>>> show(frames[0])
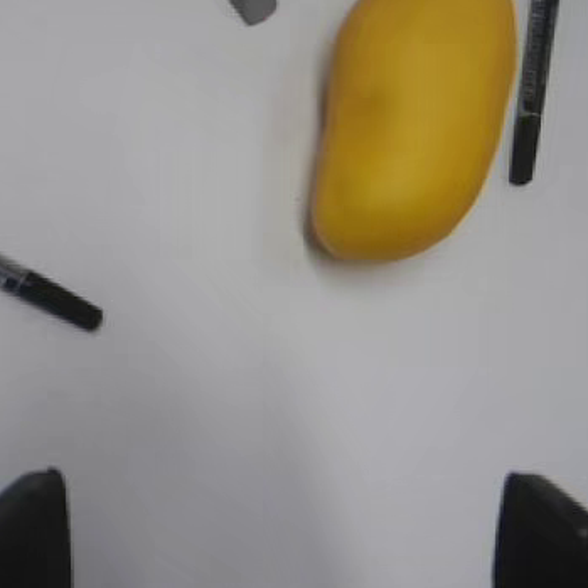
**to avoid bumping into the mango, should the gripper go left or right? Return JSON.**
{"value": "left"}

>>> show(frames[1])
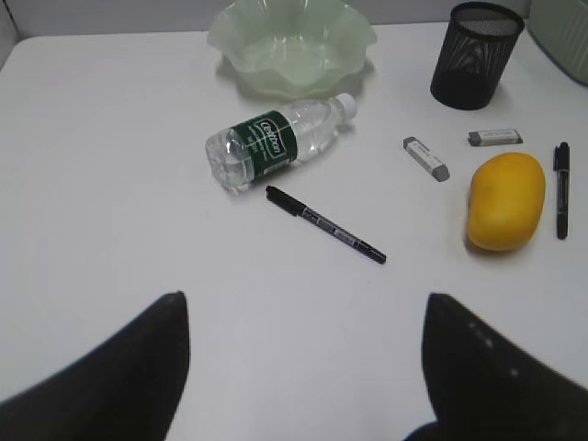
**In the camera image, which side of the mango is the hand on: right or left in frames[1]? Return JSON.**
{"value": "left"}

